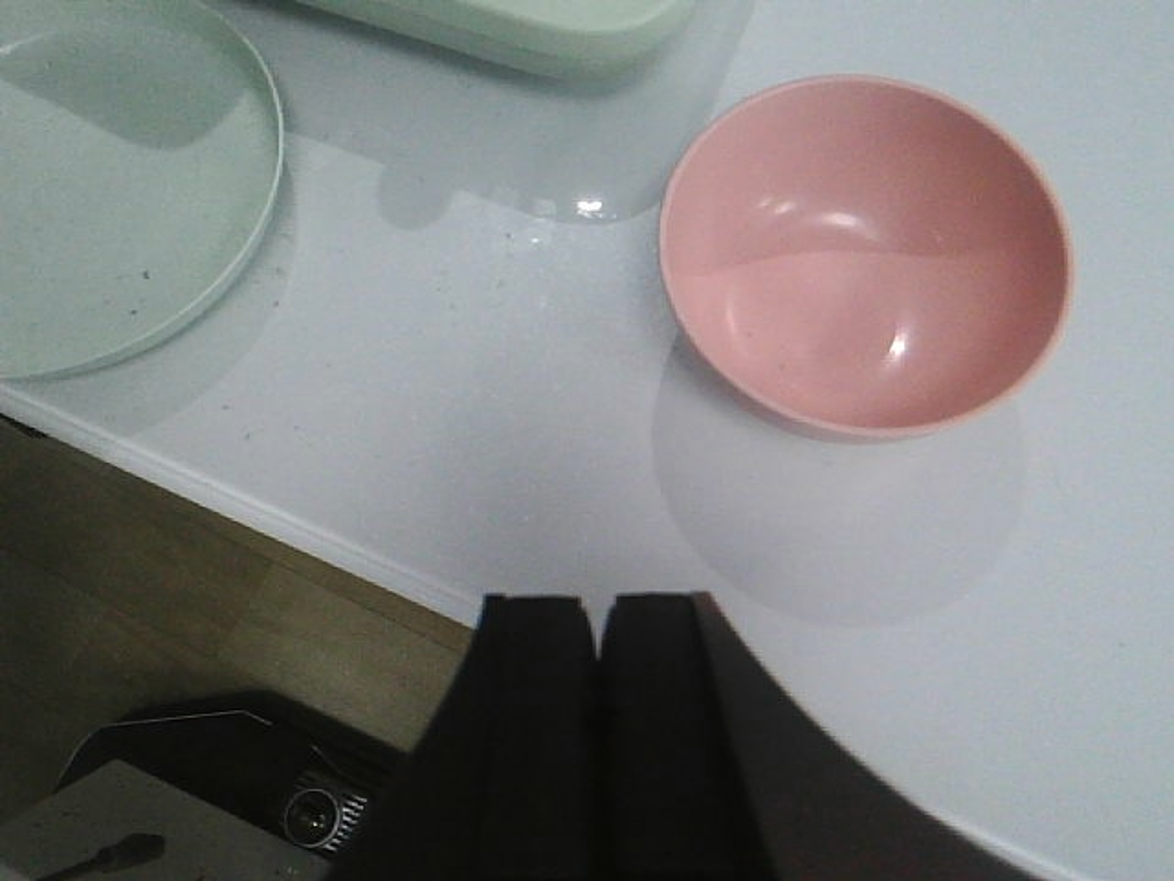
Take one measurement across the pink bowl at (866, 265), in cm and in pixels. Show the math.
Real size ≈ 13.1 cm
Edge pixels: (661, 256), (1068, 256)
Size in pixels = 1068 - 661 = 407 px
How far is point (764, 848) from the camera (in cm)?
6.7
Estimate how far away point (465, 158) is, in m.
0.379
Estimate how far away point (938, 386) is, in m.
0.315
